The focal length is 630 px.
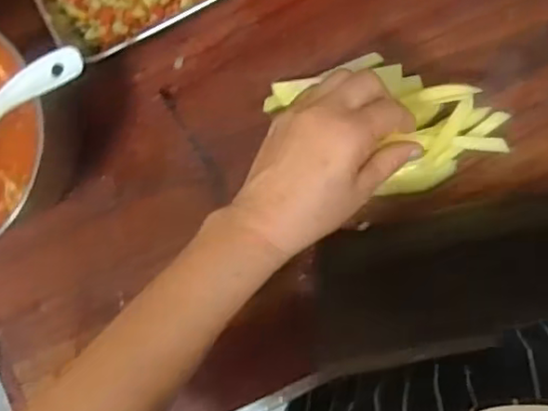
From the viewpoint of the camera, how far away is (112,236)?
52.8 cm

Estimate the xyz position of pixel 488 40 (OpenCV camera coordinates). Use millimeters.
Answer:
(167, -128, 456)

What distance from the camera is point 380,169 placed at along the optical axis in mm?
383

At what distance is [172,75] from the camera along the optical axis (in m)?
0.507

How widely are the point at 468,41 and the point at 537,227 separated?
155mm

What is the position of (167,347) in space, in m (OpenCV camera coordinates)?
(-0.050, 0.069, 0.346)

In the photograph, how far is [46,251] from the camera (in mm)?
535

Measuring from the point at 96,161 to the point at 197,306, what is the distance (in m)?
0.215

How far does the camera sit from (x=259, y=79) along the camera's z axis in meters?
0.502

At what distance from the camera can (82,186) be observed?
1.718ft

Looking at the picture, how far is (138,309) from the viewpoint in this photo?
1.185 ft

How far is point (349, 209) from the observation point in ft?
1.230

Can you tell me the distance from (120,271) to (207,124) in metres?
0.133

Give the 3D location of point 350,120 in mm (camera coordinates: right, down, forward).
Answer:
(45, -50, 356)

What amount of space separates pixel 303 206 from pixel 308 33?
7.45 inches

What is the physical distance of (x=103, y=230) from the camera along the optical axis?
0.529 m
